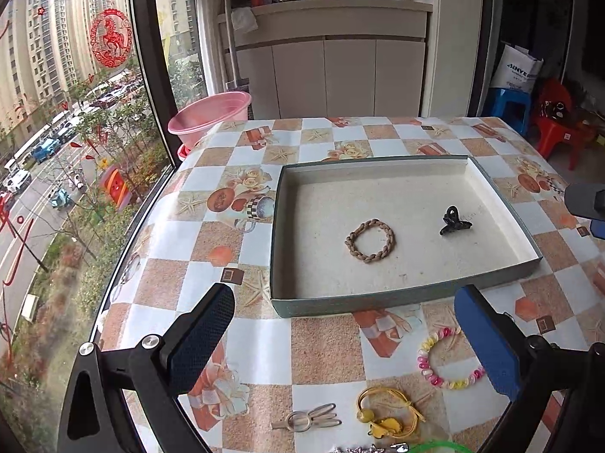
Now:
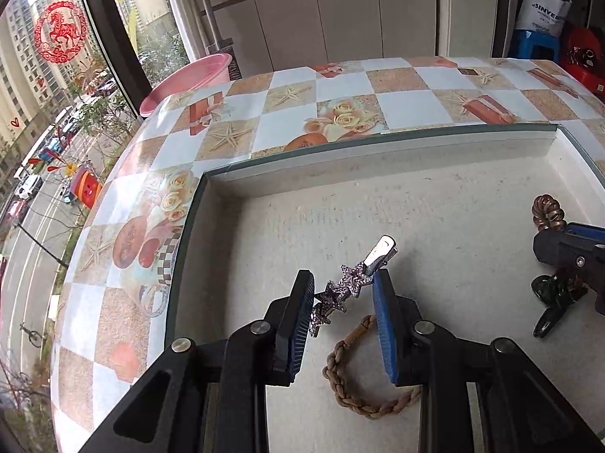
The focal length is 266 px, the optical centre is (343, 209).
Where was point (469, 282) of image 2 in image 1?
[408, 218]
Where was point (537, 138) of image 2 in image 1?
[456, 163]
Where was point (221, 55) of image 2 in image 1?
[241, 94]
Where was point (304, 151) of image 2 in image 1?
[333, 162]
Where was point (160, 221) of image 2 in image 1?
[245, 190]
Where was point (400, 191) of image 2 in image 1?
[378, 185]
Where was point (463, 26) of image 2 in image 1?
[444, 85]
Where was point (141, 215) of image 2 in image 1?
[228, 187]
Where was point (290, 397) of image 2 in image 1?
[328, 258]
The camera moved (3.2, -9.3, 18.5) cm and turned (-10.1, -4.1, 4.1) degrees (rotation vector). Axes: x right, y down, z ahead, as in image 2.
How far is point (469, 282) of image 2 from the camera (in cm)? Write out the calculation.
Match in image 1: (408, 218)
Lens distortion: too large to triangulate
Depth ≈ 13.3 cm
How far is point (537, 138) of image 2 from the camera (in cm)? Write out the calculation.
Match in image 1: (456, 163)
Lens distortion: too large to triangulate
Depth ≈ 17.1 cm
